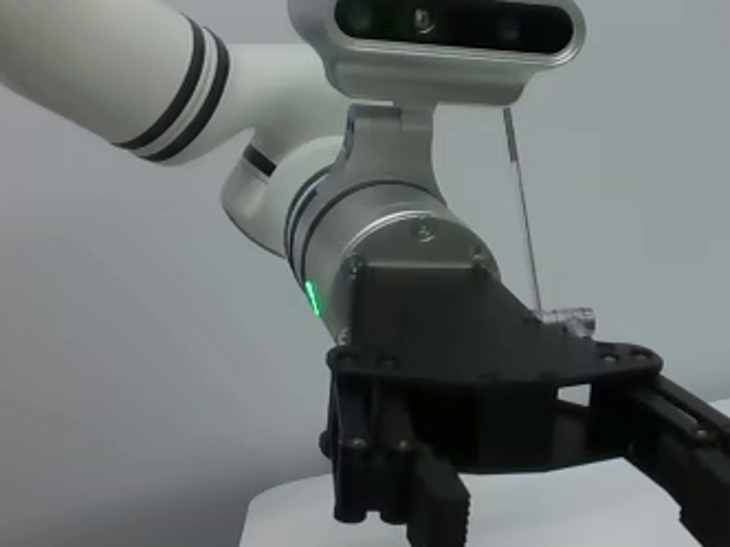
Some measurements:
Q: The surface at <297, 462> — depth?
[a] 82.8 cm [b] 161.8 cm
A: [a]
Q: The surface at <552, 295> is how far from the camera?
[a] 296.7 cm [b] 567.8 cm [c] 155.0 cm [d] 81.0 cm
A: [d]
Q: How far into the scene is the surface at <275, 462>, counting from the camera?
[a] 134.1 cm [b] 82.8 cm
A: [b]
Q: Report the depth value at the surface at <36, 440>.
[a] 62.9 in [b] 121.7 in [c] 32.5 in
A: [c]
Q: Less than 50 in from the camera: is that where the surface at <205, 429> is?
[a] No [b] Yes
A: [b]
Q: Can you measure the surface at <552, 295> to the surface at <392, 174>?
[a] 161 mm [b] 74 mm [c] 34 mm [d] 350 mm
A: [d]
